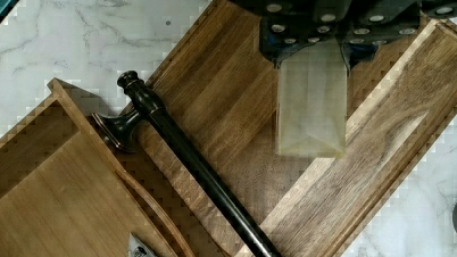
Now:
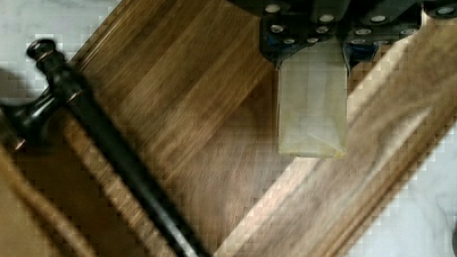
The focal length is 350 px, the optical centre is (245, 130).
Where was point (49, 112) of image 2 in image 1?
[135, 122]
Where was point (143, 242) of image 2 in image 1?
[201, 222]
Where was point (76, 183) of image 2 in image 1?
[153, 176]
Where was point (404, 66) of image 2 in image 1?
[403, 81]
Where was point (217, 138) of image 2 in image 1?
[255, 141]
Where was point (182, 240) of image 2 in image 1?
[236, 211]
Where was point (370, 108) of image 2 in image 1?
[376, 112]
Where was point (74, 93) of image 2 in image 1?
[152, 110]
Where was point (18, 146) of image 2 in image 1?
[117, 146]
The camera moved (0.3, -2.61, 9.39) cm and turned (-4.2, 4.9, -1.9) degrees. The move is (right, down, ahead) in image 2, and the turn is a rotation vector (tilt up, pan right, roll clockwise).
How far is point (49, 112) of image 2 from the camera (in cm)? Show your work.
Same point in image 1: (135, 122)
Lens distortion: small
With the camera's turn undone = (135, 122) rotated by (4.2, -4.9, 1.9) degrees = (101, 91)
Parallax in x = 101 − 49 = 52 px
Pixels from centre = 101 − 245 = -144 px
Depth = (focal length × move right − pixels from centre × move ahead) ÷ parallax = (350 × 0.3 − (-144) × 9.39) ÷ 52 = (105 − (-1352.16)) ÷ 52 = 1457.16 ÷ 52 = 28.0 cm
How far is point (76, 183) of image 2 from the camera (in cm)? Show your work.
Same point in image 1: (153, 176)
Lens distortion: small
With the camera's turn undone = (153, 176) rotated by (4.2, -4.9, 1.9) degrees = (120, 147)
Parallax in x = 120 − 76 = 44 px
Pixels from centre = 120 − 245 = -125 px
Depth = (focal length × move right − pixels from centre × move ahead) ÷ parallax = (350 × 0.3 − (-125) × 9.39) ÷ 44 = (105 − (-1173.75)) ÷ 44 = 1278.75 ÷ 44 = 29.1 cm
